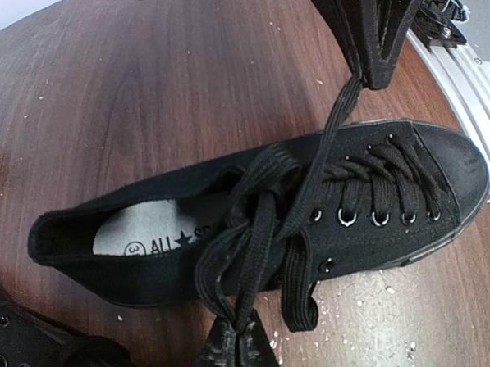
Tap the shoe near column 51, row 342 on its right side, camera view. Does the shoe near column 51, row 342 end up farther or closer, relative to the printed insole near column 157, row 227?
Farther
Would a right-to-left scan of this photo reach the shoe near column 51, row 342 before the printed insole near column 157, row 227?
No
